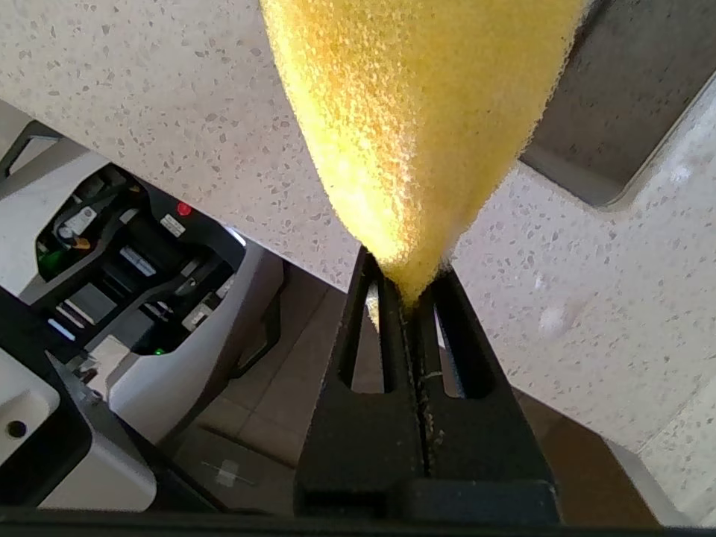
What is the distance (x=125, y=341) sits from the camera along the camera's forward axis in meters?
0.980

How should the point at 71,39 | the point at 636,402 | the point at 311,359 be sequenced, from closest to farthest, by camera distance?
the point at 71,39, the point at 636,402, the point at 311,359

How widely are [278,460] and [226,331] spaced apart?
44.2cm

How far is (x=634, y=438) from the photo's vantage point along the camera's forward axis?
279 mm

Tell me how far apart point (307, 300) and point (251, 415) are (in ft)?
1.105

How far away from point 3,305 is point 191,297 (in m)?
0.580

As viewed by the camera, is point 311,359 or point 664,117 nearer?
point 664,117

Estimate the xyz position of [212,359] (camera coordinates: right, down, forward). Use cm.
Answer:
(-29.9, 18.6, 97.9)

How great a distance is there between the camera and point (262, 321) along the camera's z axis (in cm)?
98.3

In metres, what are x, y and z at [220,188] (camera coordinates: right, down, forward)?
(-0.070, -0.041, 0.241)

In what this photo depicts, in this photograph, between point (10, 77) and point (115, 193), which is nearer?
point (10, 77)

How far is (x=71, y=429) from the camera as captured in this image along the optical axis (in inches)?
12.29

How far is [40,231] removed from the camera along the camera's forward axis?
0.892m

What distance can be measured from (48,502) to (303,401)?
89.7cm

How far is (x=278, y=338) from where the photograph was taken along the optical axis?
1.012 meters

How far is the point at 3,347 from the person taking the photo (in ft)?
1.037

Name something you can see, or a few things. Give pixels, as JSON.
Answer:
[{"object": "yellow sponge", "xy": [421, 127]}]

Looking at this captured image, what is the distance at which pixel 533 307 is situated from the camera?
0.838ft
